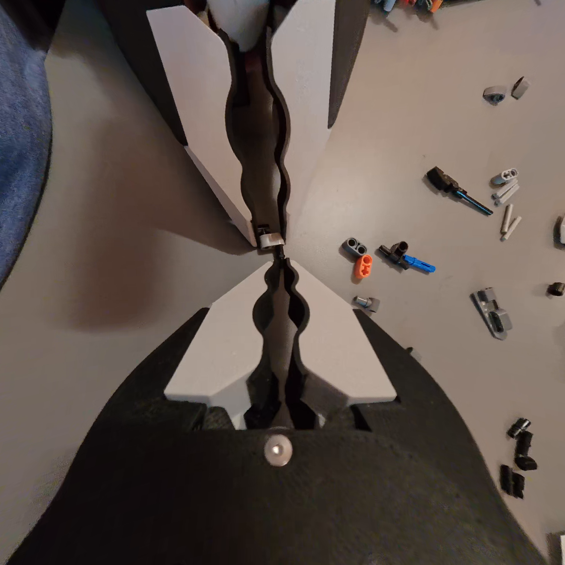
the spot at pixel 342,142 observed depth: 17.6 centimetres
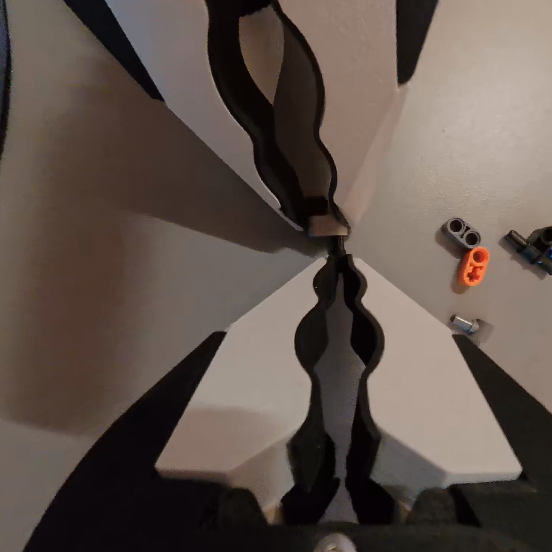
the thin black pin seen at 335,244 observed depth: 15.4 centimetres
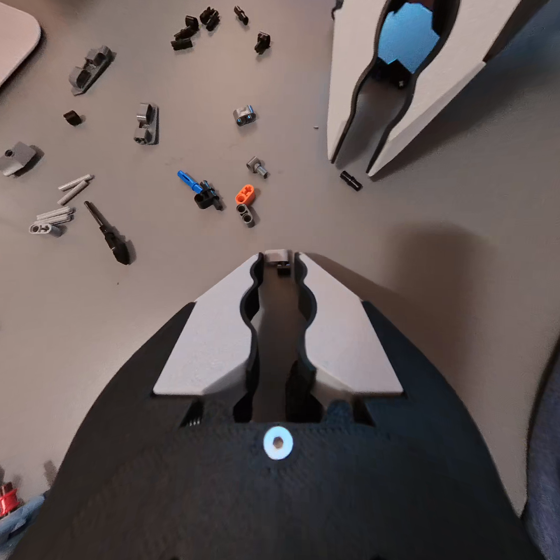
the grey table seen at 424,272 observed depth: 14.8 centimetres
